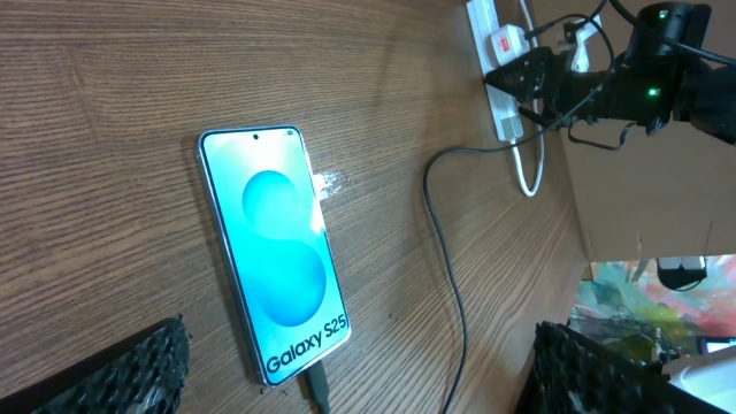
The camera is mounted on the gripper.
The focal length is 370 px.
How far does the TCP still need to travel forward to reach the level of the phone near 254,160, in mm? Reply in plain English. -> Depth-wise, along the approach, the phone near 254,160 lies in front of the fingers by 135 mm.
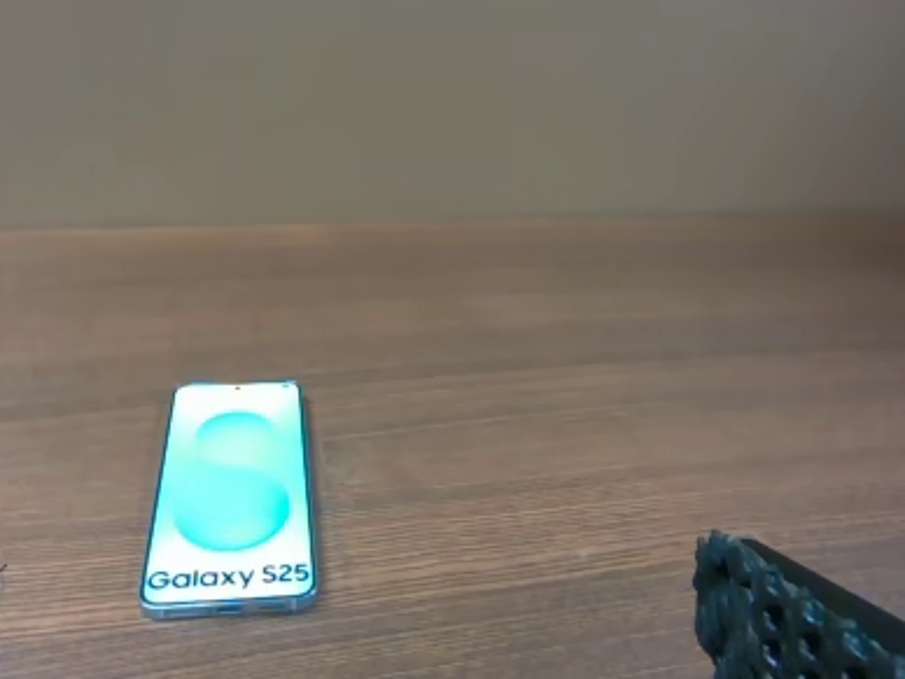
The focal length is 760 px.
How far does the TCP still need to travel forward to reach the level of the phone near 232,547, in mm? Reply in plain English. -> Depth-wise, along the approach, the phone near 232,547 lies in front of the fingers by 166 mm.
